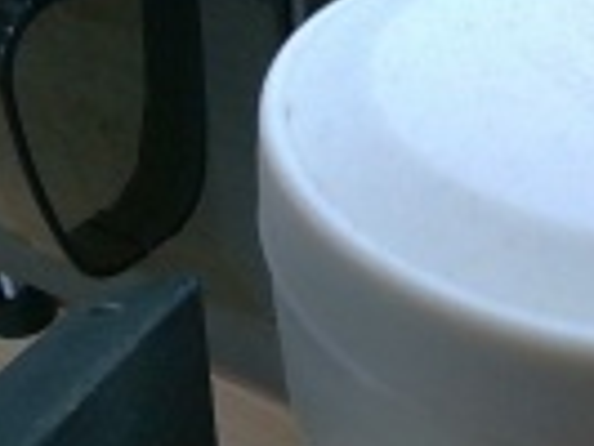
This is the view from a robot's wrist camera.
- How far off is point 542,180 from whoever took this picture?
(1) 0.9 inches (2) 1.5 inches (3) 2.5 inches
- (3) 2.5 inches
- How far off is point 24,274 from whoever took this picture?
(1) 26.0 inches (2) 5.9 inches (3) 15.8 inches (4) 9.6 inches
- (4) 9.6 inches
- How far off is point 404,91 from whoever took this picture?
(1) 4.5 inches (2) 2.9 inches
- (2) 2.9 inches
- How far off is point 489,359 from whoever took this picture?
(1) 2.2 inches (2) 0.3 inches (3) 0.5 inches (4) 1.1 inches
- (1) 2.2 inches
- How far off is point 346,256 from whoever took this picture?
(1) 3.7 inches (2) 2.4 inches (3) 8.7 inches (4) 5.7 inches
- (2) 2.4 inches
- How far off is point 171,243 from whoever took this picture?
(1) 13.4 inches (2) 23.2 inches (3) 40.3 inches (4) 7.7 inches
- (4) 7.7 inches
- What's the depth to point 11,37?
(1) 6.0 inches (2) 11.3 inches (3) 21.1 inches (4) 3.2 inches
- (1) 6.0 inches
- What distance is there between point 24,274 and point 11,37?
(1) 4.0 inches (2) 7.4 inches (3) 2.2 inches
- (1) 4.0 inches
